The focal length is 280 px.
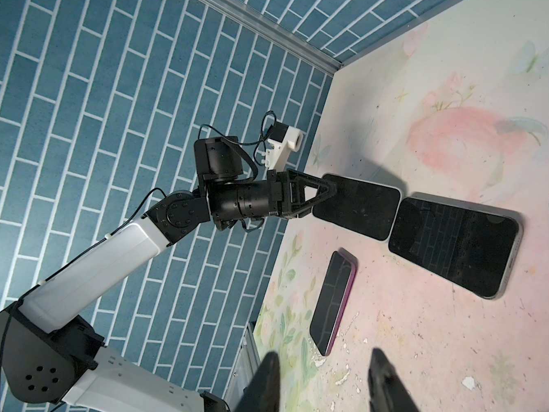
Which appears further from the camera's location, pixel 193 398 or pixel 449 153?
pixel 193 398

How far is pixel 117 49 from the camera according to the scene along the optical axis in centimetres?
65.7

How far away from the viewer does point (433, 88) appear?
1.148 feet

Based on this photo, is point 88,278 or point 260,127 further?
point 260,127

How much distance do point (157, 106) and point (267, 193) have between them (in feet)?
1.412

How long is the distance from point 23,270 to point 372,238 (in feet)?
2.425

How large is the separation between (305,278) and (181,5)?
0.634 meters

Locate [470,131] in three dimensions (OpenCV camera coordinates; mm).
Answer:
(220, -78, 277)

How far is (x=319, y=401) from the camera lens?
0.416m

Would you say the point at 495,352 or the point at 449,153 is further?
the point at 449,153

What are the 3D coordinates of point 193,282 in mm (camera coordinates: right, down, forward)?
(-206, 192, 782)

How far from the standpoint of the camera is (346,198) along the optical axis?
46.9 centimetres

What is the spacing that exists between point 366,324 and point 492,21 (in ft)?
1.258

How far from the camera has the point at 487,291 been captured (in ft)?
0.707

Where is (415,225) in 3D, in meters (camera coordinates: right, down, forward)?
(0.171, 0.022, 0.309)

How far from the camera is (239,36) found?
0.706 metres

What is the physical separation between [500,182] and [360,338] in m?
0.253

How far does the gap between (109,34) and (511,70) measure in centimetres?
73.7

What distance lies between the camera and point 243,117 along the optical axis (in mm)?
741

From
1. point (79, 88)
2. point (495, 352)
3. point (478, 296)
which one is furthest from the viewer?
point (79, 88)

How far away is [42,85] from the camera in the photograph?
2.102 feet

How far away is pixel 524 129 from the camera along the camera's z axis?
0.732ft

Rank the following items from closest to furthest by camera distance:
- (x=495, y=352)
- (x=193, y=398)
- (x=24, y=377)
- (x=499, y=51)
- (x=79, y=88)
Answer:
(x=495, y=352), (x=499, y=51), (x=24, y=377), (x=193, y=398), (x=79, y=88)
